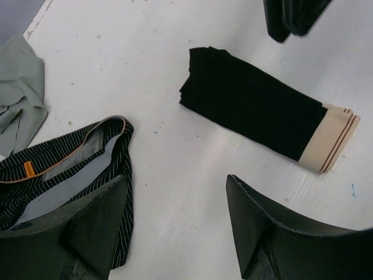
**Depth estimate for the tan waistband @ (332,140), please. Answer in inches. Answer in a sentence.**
Along the camera's viewing axis, the tan waistband @ (332,140) is 10.8 in out.

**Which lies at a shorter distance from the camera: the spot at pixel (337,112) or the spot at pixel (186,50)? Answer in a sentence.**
Of the spot at pixel (337,112) and the spot at pixel (186,50), nearest the camera position is the spot at pixel (337,112).

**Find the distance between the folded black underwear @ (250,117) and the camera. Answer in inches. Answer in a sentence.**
The distance between the camera and the folded black underwear @ (250,117) comes out to 12.2 in.

